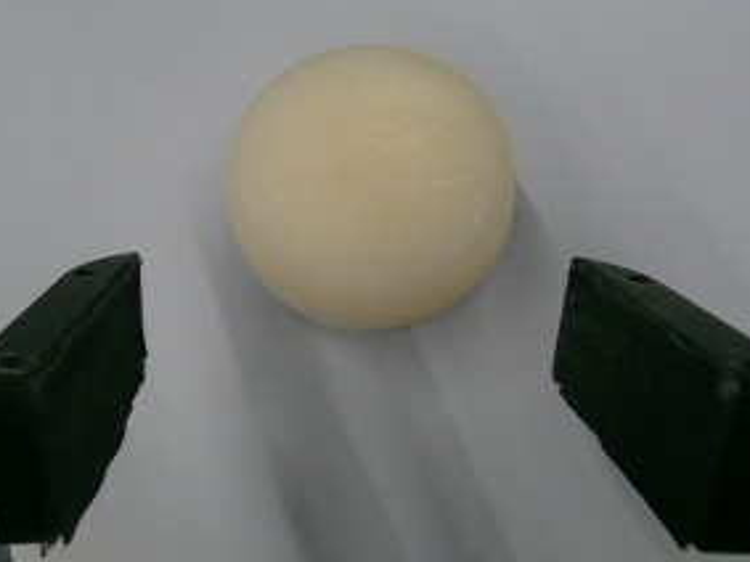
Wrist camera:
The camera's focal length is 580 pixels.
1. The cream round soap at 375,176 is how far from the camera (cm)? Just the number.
12
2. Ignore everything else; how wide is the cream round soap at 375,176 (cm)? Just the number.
6
